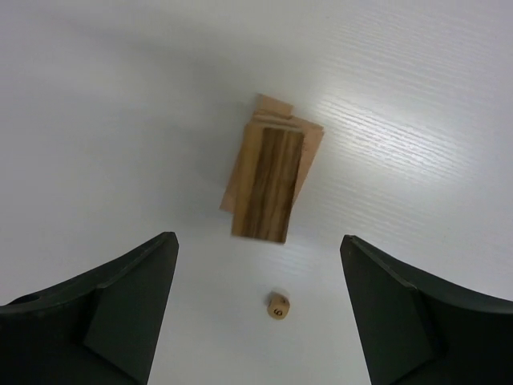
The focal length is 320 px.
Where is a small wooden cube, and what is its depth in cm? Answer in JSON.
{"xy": [278, 308], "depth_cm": 26.3}
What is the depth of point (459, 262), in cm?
25.2
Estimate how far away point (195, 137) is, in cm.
24.5
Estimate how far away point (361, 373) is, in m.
0.288
